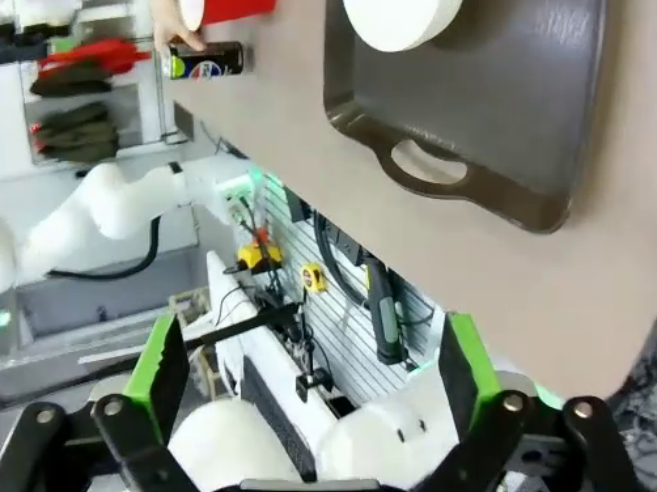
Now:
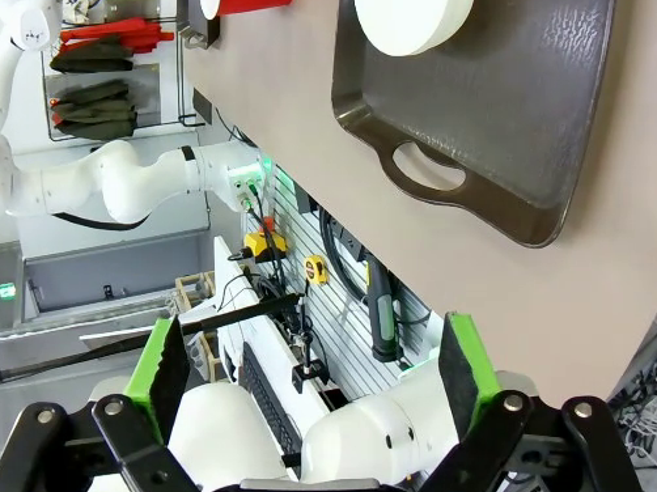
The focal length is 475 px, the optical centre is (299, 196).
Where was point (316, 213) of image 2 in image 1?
[309, 221]
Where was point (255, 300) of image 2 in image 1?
[253, 312]
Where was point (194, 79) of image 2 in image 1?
[175, 95]
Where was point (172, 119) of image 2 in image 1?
[154, 138]
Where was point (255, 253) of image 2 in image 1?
[250, 265]
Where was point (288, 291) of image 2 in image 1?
[286, 301]
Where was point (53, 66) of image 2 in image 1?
[32, 91]
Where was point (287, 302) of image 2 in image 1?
[285, 312]
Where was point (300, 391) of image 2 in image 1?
[305, 401]
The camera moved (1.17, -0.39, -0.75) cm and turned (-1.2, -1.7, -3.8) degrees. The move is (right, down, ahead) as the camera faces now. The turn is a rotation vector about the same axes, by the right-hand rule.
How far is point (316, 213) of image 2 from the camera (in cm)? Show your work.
Match in image 1: (309, 221)
Lens distortion: small
Without the rotation = (309, 221) rotated by (1.2, 1.7, 3.8) degrees = (322, 212)
Shift in x = 322 - 316 = 6 px, too small to triangulate
Depth by eye ~ 95.8 cm
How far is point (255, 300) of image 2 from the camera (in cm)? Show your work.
Match in image 1: (253, 312)
Lens distortion: small
Without the rotation = (253, 312) rotated by (1.2, 1.7, 3.8) degrees = (260, 298)
Shift in x = 260 - 255 = 5 px, too small to triangulate
Depth by eye ~ 123.6 cm
